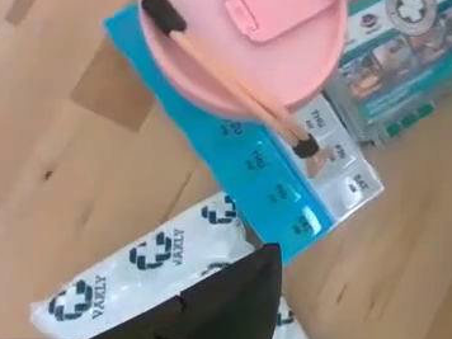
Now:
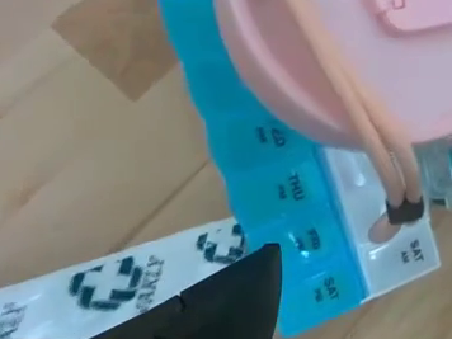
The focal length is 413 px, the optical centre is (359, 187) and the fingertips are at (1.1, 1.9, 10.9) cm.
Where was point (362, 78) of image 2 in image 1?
[247, 76]
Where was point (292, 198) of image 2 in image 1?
[258, 167]
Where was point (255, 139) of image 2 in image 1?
[221, 134]
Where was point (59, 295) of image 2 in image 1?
[125, 264]
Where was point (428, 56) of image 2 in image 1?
[285, 50]
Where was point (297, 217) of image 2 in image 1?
[265, 180]
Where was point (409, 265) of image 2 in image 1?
[358, 194]
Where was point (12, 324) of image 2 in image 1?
[103, 287]
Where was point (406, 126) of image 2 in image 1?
[279, 99]
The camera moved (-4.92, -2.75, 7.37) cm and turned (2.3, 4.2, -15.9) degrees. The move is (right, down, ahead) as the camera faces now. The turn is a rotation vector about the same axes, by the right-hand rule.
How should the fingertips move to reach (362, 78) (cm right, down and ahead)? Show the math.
In image 1: (247, 76)
Lens distortion: small
Without the rotation = (247, 76) rotated by (-2.3, -4.2, 15.9) degrees = (249, 61)
Shift in x = 249 − 362 = -113 px
Pixels from centre = 249 − 359 = -110 px
Depth = (focal length × move right − pixels from centre × move ahead) / shift = (413 × (-4.92) − (-110) × 7.37) / (-113) = (-2031.96 − (-810.7)) / (-113) = -1221.26 / (-113) = 10.8 cm
Right of the camera = (x − centre x) × depth / focal length = (362 − 359) × 10.8 / 413 = 0.1 cm
Down from the camera = (y − centre y) × depth / focal length = (78 − 187) × 10.8 / 413 = -2.9 cm
Offset = (right, down, depth) − fingertips = (0.1, -2.9, 10.8) − (1.1, 1.9, 10.9) = (-1.0, -4.8, -0.1) cm
Between the fingers? no
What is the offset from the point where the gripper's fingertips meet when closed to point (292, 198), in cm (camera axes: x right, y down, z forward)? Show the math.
In image 1: (258, 167)
Lens distortion: small
Without the rotation = (258, 167) rotated by (-2.3, -4.2, 15.9) degrees = (233, 152)
Shift in x = 233 − 292 = -59 px
Pixels from centre = 233 − 359 = -126 px
Depth = (focal length × move right − pixels from centre × move ahead) / shift = (413 × (-4.92) − (-126) × 7.37) / (-59) = (-2031.96 − (-928.62)) / (-59) = -1103.34 / (-59) = 18.7 cm
Right of the camera = (x − centre x) × depth / focal length = (292 − 359) × 18.7 / 413 = -3.0 cm
Down from the camera = (y − centre y) × depth / focal length = (198 − 187) × 18.7 / 413 = 0.5 cm
Offset = (right, down, depth) − fingertips = (-3.0, 0.5, 18.7) − (1.1, 1.9, 10.9) = (-4.1, -1.4, 7.8) cm
Between the fingers? no
